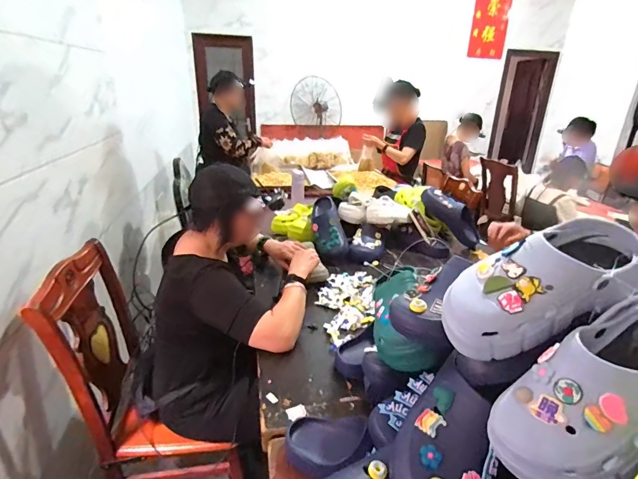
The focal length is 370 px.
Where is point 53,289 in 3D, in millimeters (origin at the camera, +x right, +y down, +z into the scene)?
(-699, 130, 990)

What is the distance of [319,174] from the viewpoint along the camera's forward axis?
251.5 cm

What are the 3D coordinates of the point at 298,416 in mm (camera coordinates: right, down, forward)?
(-39, 345, 728)

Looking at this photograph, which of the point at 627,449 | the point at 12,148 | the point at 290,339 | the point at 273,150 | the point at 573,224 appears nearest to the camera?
the point at 627,449

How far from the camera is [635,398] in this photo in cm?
33.6

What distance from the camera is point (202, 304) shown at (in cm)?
110.4

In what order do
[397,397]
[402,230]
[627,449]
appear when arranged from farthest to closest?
[402,230] > [397,397] > [627,449]

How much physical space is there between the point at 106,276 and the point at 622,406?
4.631ft

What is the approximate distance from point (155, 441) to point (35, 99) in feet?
3.926

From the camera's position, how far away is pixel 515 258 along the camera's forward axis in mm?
431

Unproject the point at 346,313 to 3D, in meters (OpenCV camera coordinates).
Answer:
(0.079, 0.206, 1.034)

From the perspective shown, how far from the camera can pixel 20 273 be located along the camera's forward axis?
3.421 feet

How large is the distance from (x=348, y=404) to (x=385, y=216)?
78.6cm

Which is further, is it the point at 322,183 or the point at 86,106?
the point at 322,183

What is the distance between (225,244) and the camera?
1.034 metres

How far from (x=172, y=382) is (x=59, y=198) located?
777mm

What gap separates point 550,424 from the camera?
14.15 inches

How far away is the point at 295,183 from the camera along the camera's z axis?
177.4 cm

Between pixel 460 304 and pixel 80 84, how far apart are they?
1.696 metres

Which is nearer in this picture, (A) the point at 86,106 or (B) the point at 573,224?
(B) the point at 573,224

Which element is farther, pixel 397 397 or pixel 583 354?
pixel 397 397

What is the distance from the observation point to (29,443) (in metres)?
1.155

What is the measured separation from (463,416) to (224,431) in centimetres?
87.2
